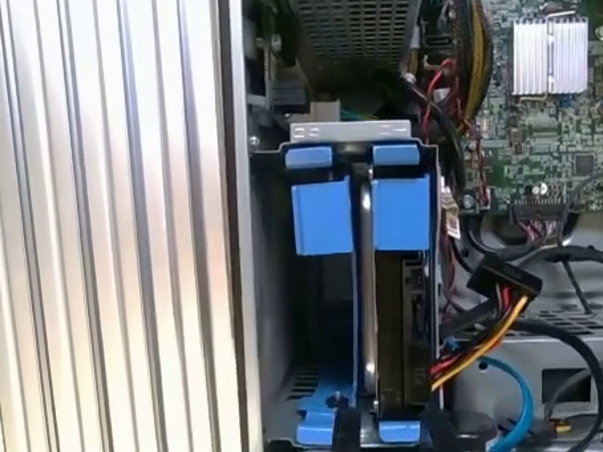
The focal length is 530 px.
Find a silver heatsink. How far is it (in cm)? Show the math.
Location: (549, 44)
Opposite edges: (550, 17), (550, 93)
Size in pixels = 93 - 17 = 76 px
Physical size ≈ 4.4 cm
Distance = focal length · physical size / size in pixels = 530 · 4.4 / 76 = 30.7 cm
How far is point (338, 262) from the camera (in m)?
0.346
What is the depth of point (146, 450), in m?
0.379
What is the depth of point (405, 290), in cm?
20.2
